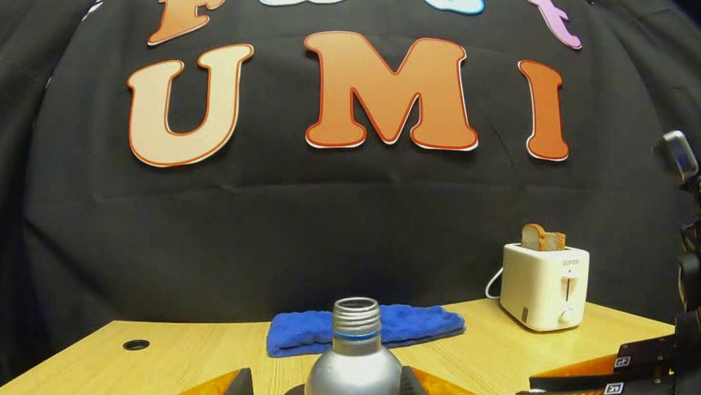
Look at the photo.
Which of pixel 116,62 and pixel 103,377 is at the greater distance from the camera?
Options: pixel 116,62 | pixel 103,377
pixel 116,62
Which one is closer up, pixel 569,261 or pixel 105,173?
Options: pixel 105,173 | pixel 569,261
pixel 569,261
How far off is pixel 380,288 from whoever took this picture?
Options: 60 centimeters | 103 centimeters
60 centimeters
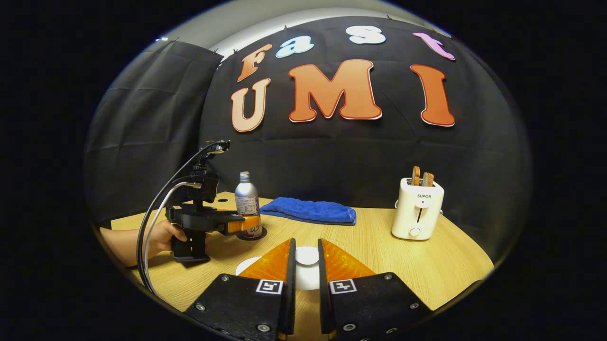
Which of pixel 315,187 and pixel 282,277 is at the greater distance from the camera?
Options: pixel 315,187 | pixel 282,277
pixel 315,187
Which one is closer up, pixel 359,72 or pixel 249,241?
Options: pixel 249,241 | pixel 359,72
pixel 249,241
How far off is pixel 380,155 from whoever took this picture?
Options: 49 centimeters | 33 centimeters
49 centimeters
